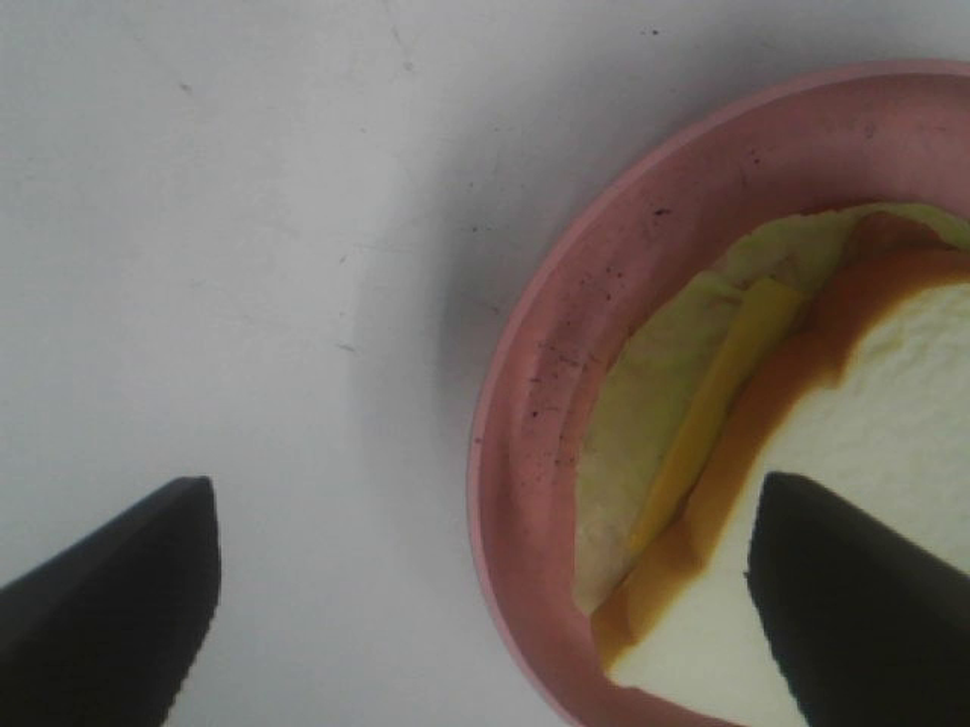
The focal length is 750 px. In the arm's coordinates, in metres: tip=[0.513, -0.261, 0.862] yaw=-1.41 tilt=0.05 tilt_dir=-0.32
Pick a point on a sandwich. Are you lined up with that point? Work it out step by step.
Sandwich: pixel (864, 424)
Going straight down, the gripper lands at: (469, 330)
Error right in the image ≈ 0.089 m
Error up in the image ≈ -0.006 m
Image right, in the arm's axes = (cos(yaw), sin(yaw)) = (cos(-1.41), sin(-1.41)) = (0.160, -0.987)
Image up, in the arm's axes = (-sin(yaw), cos(yaw)) = (0.987, 0.160)
Move = error right * image right + error up * image up = 0.089 * (0.160, -0.987) + (-0.006) * (0.987, 0.160) = (0.008, -0.089) m
Goal = tip + move = (0.513, -0.261) + (0.008, -0.089) = (0.521, -0.350) m
Length of the move = sqrt(0.008^2 + (-0.089)^2) = 0.089 m
Lined up (within 0.02 m)? 0.089 >= 0.02, so no
